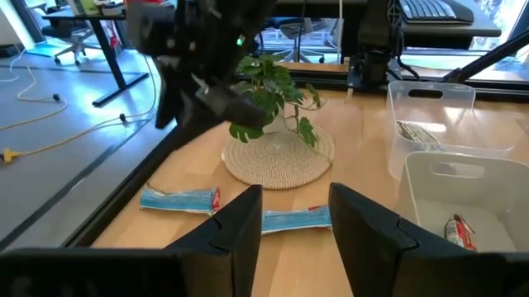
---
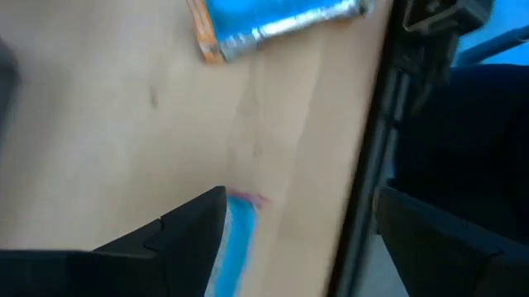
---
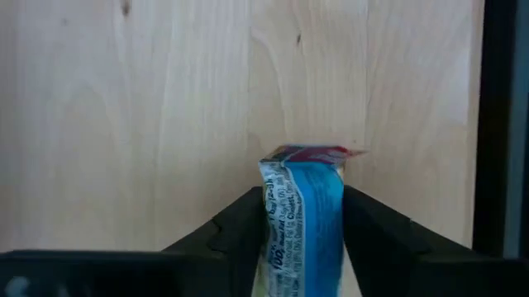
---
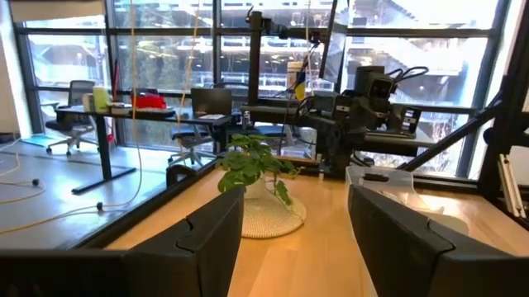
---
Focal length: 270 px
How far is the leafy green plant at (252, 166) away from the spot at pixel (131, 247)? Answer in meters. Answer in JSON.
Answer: {"estimate_m": 0.241}
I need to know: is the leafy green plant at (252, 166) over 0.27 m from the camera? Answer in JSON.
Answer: {"estimate": true}
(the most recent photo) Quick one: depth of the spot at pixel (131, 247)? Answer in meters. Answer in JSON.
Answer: {"estimate_m": 0.410}
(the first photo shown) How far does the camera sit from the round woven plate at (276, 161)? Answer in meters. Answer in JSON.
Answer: {"estimate_m": 0.439}
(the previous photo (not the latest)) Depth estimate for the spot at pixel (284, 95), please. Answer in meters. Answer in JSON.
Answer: {"estimate_m": 0.100}
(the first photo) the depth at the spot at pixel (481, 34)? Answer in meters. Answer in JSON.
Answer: {"estimate_m": 0.749}
